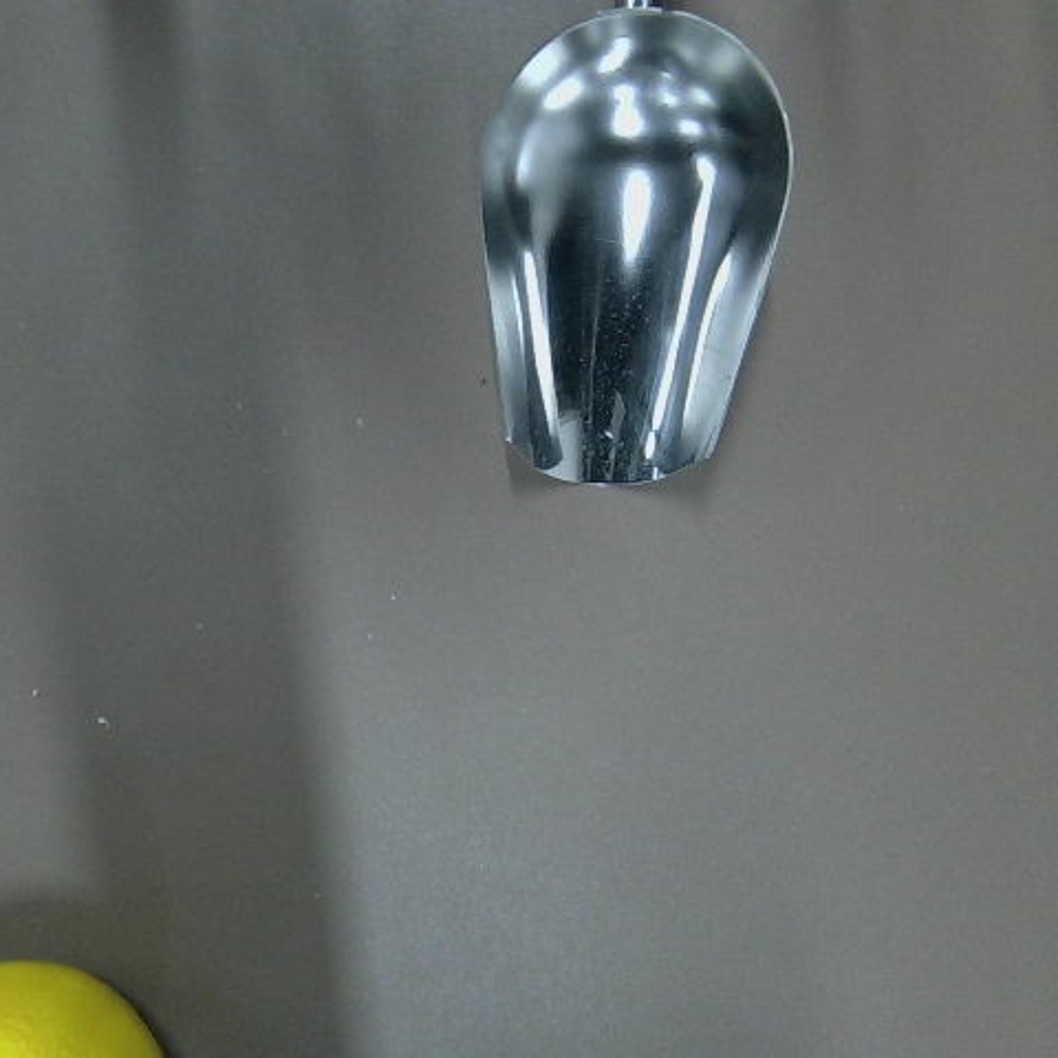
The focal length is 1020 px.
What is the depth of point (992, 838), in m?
0.36
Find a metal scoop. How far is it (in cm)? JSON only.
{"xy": [638, 148], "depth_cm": 32.6}
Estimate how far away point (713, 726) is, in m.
0.36
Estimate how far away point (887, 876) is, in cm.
36.3
